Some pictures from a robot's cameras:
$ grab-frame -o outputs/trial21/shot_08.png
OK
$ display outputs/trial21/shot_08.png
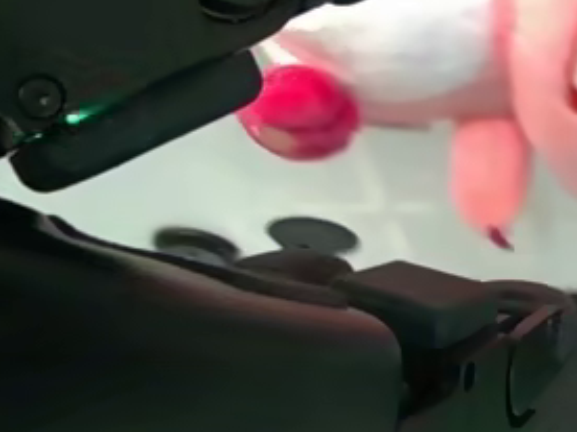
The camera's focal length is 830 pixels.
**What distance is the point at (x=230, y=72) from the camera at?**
8.7 centimetres.

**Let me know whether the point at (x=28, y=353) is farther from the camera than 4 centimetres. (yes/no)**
Yes.

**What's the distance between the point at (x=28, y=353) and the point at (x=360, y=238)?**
43.3 centimetres.

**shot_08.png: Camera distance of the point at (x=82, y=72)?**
7.7 centimetres.

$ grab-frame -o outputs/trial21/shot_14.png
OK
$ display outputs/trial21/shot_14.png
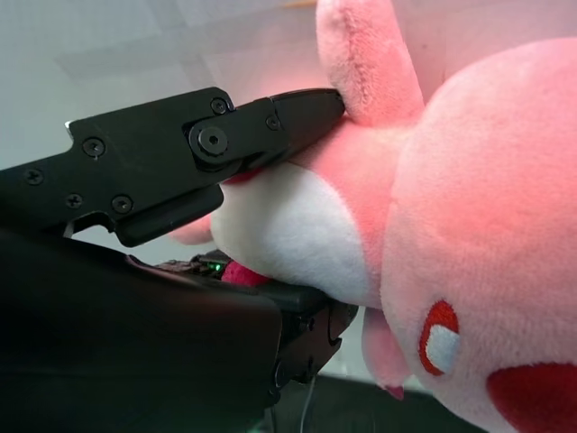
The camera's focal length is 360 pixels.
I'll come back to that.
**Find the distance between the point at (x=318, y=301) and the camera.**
11.2 centimetres.

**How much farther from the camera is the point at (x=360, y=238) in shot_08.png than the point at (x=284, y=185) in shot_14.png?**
39.2 centimetres.

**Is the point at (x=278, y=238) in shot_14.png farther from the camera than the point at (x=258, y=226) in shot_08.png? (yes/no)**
No.

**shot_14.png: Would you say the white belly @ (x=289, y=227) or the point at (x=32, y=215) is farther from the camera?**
The white belly @ (x=289, y=227).

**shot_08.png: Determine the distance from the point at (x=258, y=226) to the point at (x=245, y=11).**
41.8 centimetres.

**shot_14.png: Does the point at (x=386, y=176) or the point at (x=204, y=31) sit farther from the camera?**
The point at (x=204, y=31).

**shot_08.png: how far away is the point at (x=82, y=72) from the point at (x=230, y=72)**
1.6 centimetres.

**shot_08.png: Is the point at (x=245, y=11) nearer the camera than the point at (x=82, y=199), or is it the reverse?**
The point at (x=245, y=11).

